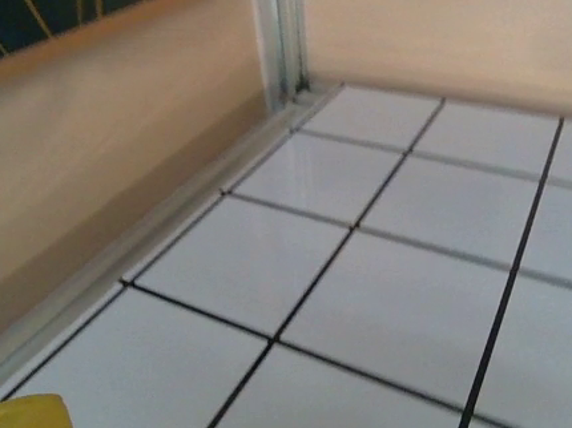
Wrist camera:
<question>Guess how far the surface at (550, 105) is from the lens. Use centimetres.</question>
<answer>44.8 cm</answer>
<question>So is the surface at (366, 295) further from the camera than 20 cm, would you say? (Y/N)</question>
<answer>Y</answer>
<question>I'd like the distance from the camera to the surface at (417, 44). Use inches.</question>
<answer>19.1 in</answer>
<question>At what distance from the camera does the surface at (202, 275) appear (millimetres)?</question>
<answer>310 mm</answer>
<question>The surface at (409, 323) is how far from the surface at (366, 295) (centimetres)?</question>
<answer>2.9 cm</answer>
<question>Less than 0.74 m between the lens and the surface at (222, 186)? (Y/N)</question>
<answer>Y</answer>
